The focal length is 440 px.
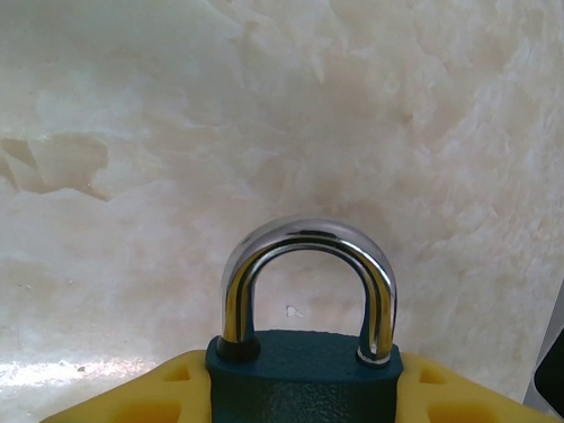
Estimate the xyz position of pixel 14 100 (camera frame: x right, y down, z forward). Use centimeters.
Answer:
(-10.3, -4.3, 17.4)

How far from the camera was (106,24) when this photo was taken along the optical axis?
0.613 ft

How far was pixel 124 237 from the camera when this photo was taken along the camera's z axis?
0.210m

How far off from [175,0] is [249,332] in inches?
6.76

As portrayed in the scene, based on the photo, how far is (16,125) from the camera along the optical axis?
0.176 metres

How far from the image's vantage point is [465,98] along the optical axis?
34.3 cm

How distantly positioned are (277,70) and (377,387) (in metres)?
0.194

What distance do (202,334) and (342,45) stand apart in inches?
7.29

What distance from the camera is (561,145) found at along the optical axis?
1.512ft

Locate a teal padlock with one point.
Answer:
(304,398)

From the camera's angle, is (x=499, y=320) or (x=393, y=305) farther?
(x=499, y=320)

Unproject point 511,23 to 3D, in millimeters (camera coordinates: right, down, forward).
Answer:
(189, -155, 357)

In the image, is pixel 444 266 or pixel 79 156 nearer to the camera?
pixel 79 156

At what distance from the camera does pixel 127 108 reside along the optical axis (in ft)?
0.652

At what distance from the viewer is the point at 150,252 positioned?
219 millimetres

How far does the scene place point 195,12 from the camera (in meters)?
0.207

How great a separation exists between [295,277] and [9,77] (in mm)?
180

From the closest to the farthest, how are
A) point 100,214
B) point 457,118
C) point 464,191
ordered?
point 100,214 → point 457,118 → point 464,191

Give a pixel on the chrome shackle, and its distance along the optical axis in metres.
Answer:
(309, 242), 0.077 metres
